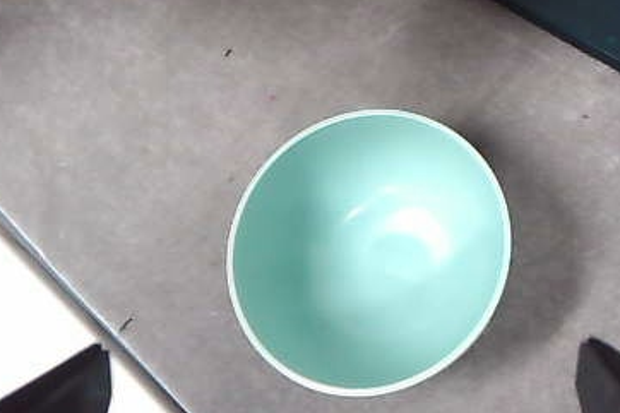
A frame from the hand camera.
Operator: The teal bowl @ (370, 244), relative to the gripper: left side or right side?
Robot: right
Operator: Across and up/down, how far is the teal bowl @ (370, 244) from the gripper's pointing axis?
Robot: right by 12 millimetres, down by 88 millimetres
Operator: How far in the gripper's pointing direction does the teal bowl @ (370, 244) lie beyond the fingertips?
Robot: approximately 226 millimetres
